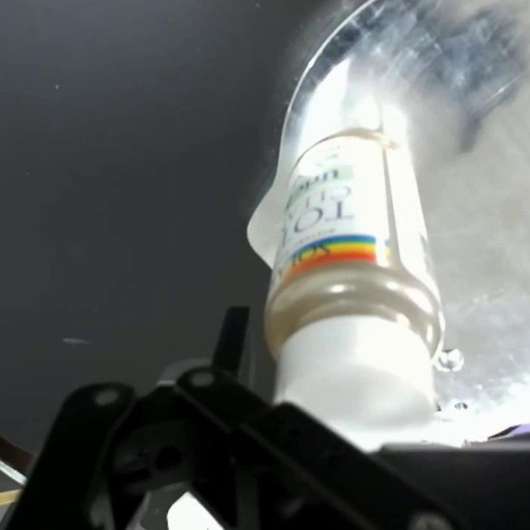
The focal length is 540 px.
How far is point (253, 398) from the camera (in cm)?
10.7
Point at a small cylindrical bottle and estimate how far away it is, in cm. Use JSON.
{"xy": [354, 324], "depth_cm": 12.9}
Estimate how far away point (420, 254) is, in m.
0.15
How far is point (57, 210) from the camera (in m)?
0.26
